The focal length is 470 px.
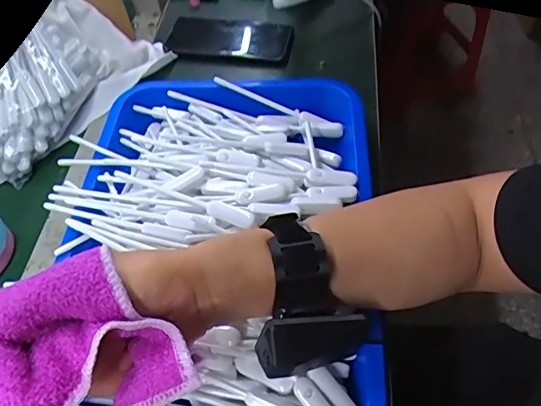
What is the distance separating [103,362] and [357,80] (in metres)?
0.499

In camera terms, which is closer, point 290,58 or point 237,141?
point 237,141

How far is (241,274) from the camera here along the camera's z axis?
28.8 cm

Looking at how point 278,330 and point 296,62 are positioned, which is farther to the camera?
point 296,62

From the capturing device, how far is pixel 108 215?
1.353 feet

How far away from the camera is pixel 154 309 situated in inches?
10.45

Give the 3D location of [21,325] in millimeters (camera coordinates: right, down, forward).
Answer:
(-131, 64, 247)

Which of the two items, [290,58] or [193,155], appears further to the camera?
[290,58]

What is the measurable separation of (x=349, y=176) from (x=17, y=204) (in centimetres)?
35.6

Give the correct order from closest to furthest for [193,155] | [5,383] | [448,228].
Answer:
[5,383] → [448,228] → [193,155]

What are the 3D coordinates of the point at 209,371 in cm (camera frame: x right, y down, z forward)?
(-4.4, 12.0, 33.5)

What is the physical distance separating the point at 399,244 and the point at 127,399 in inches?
8.01

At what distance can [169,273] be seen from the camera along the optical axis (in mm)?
268

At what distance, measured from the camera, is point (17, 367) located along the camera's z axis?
0.778ft

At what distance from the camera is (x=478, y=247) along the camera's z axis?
1.105 feet

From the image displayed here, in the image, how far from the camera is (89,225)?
15.87 inches

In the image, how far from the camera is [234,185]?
1.395 ft

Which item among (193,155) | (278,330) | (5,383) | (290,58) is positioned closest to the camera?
(5,383)

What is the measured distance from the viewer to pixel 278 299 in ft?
0.993

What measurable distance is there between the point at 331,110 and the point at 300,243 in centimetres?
22.8

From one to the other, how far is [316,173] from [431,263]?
134 mm

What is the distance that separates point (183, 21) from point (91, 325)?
497 millimetres

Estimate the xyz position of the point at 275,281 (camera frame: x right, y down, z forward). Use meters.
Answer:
(0.003, 0.049, 0.297)
